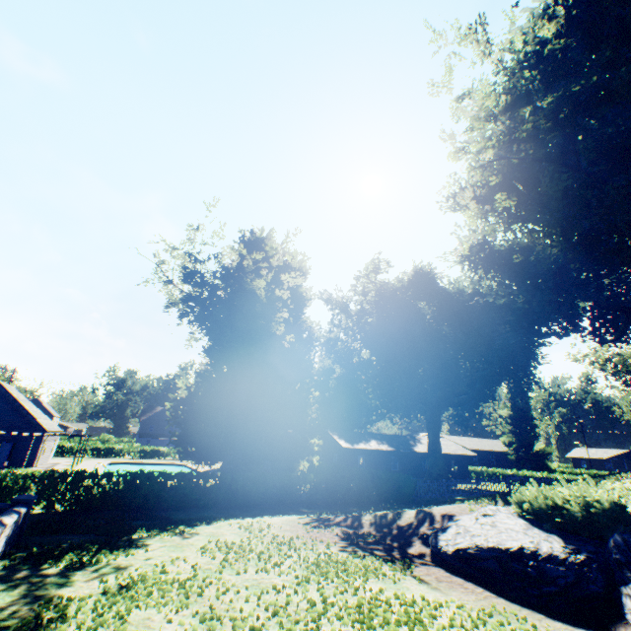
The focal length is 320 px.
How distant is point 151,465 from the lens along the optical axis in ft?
148

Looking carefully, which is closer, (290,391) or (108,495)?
(108,495)

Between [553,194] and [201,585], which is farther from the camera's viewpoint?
[553,194]

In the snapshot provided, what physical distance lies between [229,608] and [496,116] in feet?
82.9

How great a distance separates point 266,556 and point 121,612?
3.90 metres

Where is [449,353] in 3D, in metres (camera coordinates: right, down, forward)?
(14.90, 4.23, 35.19)

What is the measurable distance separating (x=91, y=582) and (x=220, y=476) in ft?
42.1

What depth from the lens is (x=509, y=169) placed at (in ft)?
64.6

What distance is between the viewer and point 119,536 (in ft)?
28.8

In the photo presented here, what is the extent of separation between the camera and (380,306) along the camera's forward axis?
40.4m

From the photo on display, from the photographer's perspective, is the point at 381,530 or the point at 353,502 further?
the point at 353,502

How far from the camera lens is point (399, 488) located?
2459cm

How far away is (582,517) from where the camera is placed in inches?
289

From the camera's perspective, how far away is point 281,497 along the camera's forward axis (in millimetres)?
19672

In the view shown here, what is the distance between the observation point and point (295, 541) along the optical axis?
9.55 m

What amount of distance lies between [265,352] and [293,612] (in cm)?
2351

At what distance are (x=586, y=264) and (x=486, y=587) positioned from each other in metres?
18.4

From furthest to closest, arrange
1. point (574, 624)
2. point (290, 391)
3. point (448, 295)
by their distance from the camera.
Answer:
point (448, 295), point (290, 391), point (574, 624)

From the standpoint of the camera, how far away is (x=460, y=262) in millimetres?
30719

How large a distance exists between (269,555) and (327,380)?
5321 cm

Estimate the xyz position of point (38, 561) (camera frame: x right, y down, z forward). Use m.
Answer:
(-5.92, 5.27, 6.76)

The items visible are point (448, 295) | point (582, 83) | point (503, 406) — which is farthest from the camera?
point (503, 406)

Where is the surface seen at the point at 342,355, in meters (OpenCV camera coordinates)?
(3.72, 5.48, 43.31)
